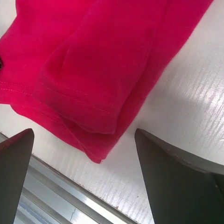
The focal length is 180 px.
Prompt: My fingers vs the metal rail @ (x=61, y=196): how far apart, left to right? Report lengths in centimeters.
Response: left by 2.5 cm

